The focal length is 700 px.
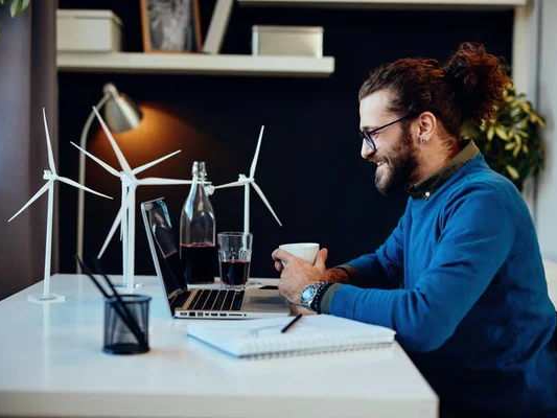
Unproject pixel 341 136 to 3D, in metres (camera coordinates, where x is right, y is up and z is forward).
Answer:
(0.30, 0.34, 3.29)

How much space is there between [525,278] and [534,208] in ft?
6.04

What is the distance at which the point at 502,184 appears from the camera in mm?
1505

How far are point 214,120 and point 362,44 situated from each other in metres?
0.78

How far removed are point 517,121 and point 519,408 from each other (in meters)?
1.82

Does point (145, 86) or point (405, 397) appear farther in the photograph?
point (145, 86)

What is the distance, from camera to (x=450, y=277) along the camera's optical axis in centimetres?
133

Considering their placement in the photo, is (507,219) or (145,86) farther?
(145,86)

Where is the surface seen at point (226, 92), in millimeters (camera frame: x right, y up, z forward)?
(-244, 544, 3265)

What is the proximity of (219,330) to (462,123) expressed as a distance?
0.86m

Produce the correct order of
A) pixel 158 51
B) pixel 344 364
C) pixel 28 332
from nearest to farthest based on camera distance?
pixel 344 364 < pixel 28 332 < pixel 158 51

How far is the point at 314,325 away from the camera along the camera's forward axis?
134 cm

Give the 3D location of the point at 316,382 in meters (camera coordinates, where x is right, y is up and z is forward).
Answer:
(0.06, -0.26, 1.05)

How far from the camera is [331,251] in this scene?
329 cm

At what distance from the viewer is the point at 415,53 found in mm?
3272

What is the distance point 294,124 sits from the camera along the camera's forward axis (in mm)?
3286

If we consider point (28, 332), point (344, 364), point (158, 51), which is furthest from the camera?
point (158, 51)

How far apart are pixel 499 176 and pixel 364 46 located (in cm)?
183

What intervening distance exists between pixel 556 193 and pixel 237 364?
2.23 meters

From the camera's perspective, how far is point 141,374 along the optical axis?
43.0 inches

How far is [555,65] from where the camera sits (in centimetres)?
300

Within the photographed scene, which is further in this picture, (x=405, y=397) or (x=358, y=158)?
(x=358, y=158)

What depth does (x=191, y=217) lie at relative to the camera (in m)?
2.01
